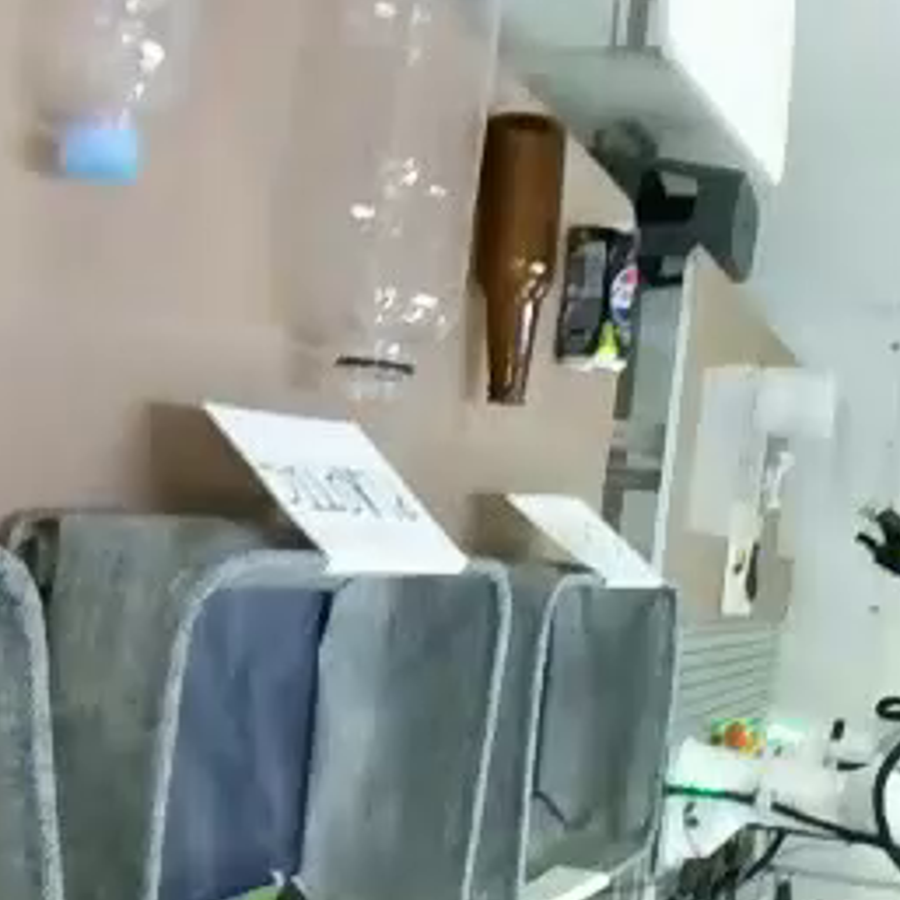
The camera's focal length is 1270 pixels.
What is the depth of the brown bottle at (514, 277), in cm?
86.0
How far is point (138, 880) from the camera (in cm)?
43.1
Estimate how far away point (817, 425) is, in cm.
249.0
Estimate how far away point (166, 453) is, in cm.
55.3
